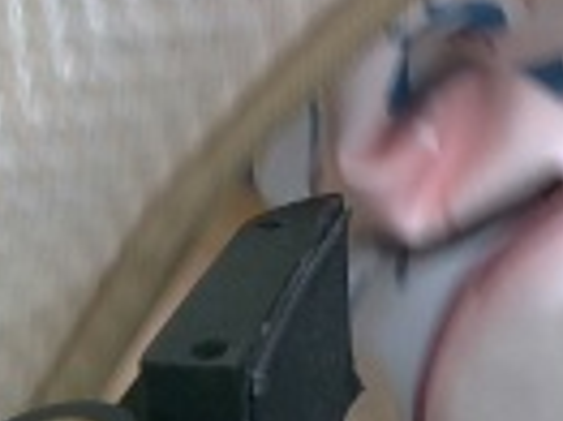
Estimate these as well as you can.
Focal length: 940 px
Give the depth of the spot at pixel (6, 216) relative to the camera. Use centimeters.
About 13.3 centimeters.
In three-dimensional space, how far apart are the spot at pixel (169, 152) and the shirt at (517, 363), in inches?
About 2.0 inches.
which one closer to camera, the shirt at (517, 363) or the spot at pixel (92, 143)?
I'd say the shirt at (517, 363).
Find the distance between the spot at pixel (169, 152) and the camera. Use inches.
About 4.9 inches.
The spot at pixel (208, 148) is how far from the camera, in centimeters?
Depth: 12.4 centimeters.
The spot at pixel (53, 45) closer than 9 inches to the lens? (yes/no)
Yes.
